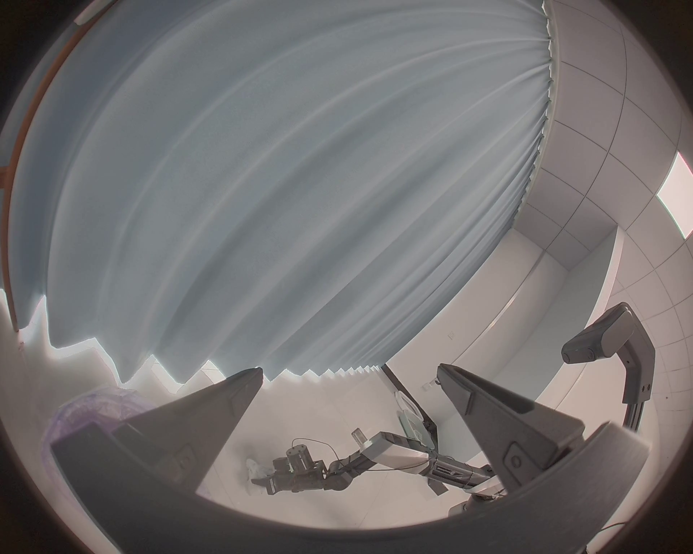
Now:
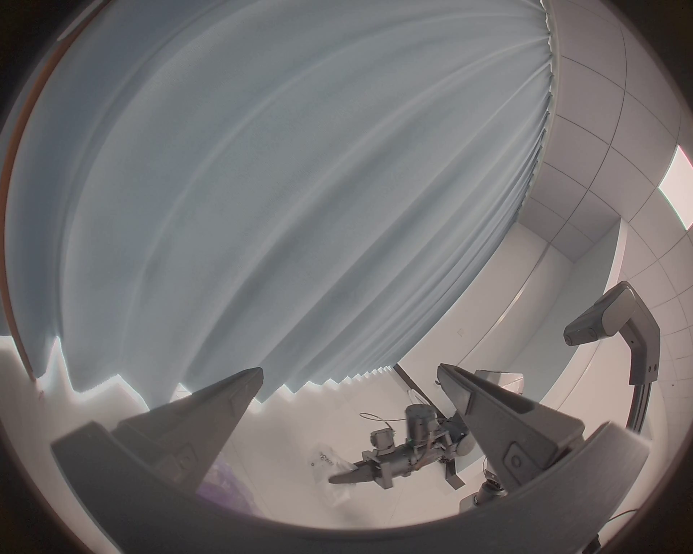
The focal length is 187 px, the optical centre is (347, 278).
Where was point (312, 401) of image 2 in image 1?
[290, 391]
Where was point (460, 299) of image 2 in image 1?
[452, 303]
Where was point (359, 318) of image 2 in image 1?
[338, 306]
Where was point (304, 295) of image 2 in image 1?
[271, 265]
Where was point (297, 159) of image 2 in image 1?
[263, 125]
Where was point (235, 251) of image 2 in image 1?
[199, 205]
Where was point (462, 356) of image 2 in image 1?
[453, 359]
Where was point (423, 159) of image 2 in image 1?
[399, 138]
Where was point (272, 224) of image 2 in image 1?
[233, 180]
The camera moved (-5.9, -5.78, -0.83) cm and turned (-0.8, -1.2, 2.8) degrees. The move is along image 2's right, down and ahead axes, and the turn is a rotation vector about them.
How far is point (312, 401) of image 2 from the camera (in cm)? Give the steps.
In image 1: (290, 391)
Lens distortion: too large to triangulate
Depth ≈ 85.0 cm
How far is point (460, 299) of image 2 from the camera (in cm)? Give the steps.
In image 1: (452, 303)
Lens distortion: too large to triangulate
Depth ≈ 231.4 cm
